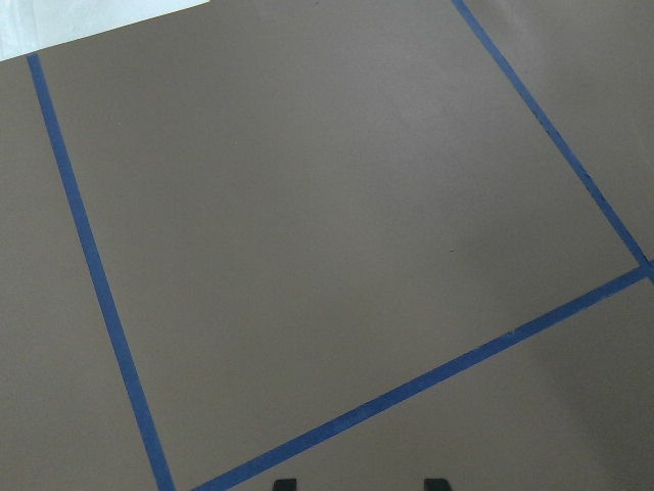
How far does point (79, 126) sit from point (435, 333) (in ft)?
1.124

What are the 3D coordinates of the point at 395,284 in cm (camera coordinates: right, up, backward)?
(5.3, -2.9, -37.1)

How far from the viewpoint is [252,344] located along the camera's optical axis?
0.349 metres

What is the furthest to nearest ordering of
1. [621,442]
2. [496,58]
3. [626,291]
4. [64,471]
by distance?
[496,58], [626,291], [621,442], [64,471]

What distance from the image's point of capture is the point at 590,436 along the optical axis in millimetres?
337

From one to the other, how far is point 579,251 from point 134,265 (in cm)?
35.6

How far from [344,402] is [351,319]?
0.196 feet

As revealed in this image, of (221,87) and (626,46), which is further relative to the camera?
(626,46)

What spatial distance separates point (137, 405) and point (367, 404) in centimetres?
16.0

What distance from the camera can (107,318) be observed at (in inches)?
13.77

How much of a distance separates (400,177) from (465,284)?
0.106 metres

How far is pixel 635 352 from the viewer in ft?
1.181

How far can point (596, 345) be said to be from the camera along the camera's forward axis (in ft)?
1.184

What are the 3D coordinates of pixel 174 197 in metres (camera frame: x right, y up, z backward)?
(-0.125, 0.041, -0.387)

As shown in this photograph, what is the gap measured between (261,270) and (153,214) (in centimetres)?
9.9

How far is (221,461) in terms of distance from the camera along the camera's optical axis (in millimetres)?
320

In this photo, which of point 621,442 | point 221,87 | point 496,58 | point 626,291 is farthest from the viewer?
point 496,58

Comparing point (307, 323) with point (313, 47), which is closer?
point (307, 323)

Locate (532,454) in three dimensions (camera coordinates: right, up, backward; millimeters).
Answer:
(143, -144, -330)

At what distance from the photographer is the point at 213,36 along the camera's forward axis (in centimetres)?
44.9

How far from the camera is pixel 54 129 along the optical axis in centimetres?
40.4

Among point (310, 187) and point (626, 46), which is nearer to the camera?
point (310, 187)

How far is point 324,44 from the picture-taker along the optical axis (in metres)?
0.454
